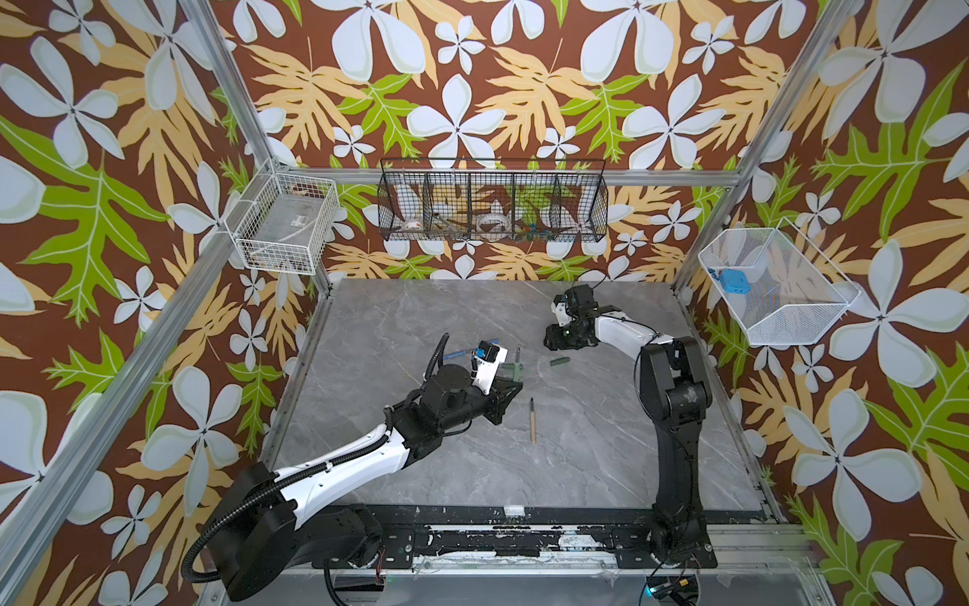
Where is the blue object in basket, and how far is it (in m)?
(735, 281), 0.872 m
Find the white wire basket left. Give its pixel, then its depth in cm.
(283, 222), 87.4 cm
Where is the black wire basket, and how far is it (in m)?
(428, 199), 0.986 m
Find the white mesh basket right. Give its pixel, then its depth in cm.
(783, 290), 82.4 cm
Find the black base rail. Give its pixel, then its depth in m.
(419, 537), 0.772 m
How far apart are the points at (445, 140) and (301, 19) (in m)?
0.348
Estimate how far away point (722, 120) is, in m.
0.860
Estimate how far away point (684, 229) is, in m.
1.092
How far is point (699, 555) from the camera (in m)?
0.744
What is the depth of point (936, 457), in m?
0.535
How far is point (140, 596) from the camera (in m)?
0.581
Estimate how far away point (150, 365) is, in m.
0.574
